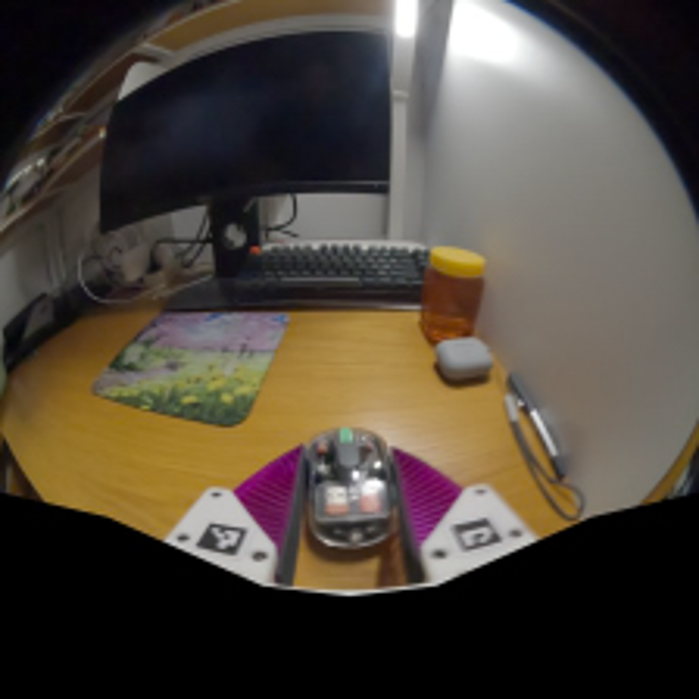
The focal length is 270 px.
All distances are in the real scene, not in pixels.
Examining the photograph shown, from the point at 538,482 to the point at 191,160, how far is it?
1.953ft

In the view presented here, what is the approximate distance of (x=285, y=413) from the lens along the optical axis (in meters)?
0.249

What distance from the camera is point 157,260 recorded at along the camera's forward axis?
0.537 meters

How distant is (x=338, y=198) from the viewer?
58.9cm

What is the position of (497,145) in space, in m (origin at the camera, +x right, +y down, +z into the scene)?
(0.190, -0.262, 0.233)

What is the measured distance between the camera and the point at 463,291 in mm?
308

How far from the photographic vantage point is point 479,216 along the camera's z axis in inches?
12.89

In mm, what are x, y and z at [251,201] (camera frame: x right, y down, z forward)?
(-175, -261, 411)

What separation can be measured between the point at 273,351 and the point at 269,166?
0.876 ft

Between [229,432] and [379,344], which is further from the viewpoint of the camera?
[379,344]

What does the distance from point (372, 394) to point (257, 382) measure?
0.122m

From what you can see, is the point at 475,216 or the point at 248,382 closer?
the point at 248,382

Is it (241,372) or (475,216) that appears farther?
(475,216)

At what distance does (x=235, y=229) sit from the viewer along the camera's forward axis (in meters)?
0.481

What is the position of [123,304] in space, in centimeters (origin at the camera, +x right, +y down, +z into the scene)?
(-52.9, -10.3, 46.1)

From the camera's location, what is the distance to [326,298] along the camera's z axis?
1.347 ft

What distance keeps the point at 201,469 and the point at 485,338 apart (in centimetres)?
36.9

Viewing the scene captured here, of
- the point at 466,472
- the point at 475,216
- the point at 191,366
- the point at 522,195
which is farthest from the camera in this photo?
the point at 475,216

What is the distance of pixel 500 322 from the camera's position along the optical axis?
308 mm

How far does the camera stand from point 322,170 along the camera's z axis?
0.328 m

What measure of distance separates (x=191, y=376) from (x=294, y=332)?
0.150 meters

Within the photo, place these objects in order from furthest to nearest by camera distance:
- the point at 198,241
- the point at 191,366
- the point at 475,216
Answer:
1. the point at 198,241
2. the point at 475,216
3. the point at 191,366

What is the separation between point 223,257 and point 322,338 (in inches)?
12.05
